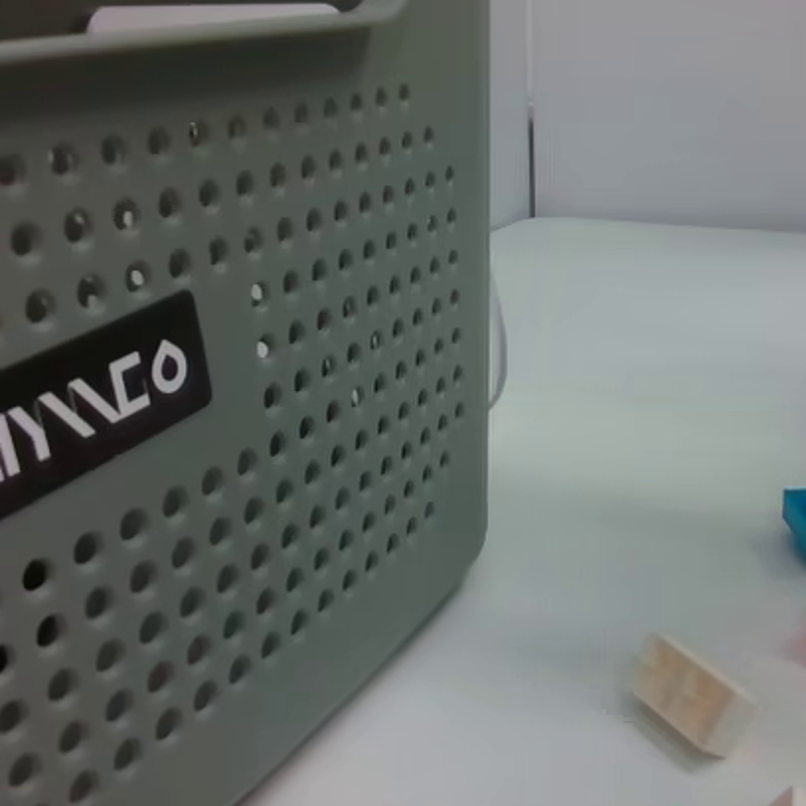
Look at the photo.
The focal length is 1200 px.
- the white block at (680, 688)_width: 0.6 inches
